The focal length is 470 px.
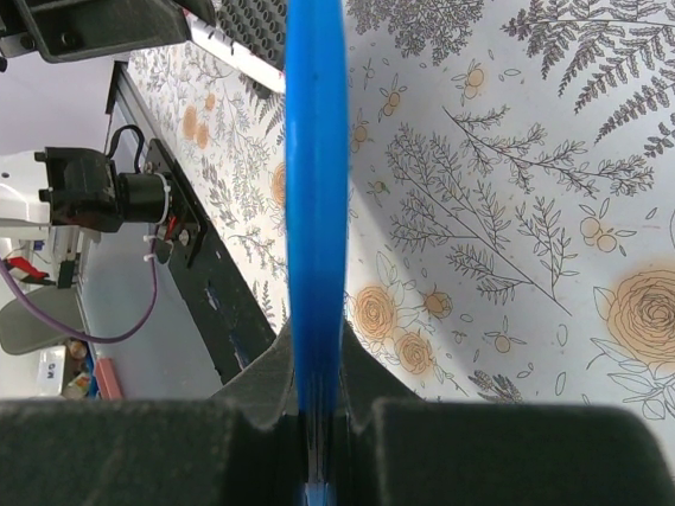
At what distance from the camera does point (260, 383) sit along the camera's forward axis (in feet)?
0.284

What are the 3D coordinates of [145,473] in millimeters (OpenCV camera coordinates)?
(-13, 15, 31)

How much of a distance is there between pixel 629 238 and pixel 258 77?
0.175 m

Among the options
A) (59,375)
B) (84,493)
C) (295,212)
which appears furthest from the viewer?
(59,375)

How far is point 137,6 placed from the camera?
19.4 centimetres

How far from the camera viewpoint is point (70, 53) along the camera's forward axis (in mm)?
219

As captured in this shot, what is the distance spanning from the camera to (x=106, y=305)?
33.71 inches

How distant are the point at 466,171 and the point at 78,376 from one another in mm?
2458

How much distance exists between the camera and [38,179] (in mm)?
469

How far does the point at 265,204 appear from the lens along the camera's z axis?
431mm

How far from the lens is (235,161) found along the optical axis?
46.8 cm

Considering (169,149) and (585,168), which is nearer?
(585,168)

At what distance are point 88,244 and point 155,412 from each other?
104.8cm

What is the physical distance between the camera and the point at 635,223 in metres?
0.206

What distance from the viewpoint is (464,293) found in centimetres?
27.3

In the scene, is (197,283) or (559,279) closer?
(559,279)

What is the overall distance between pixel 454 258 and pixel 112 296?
0.732 meters

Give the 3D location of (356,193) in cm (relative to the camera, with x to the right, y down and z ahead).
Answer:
(1.3, -4.3, 33.9)

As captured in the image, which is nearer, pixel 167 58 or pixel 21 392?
pixel 167 58

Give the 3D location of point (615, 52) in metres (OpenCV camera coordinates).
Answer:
(0.124, -0.090, 0.211)

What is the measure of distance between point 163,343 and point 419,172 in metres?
0.487

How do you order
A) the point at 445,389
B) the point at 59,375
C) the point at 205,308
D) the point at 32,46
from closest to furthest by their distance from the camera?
the point at 32,46 < the point at 445,389 < the point at 205,308 < the point at 59,375

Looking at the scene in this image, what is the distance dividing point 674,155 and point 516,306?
9.8 cm
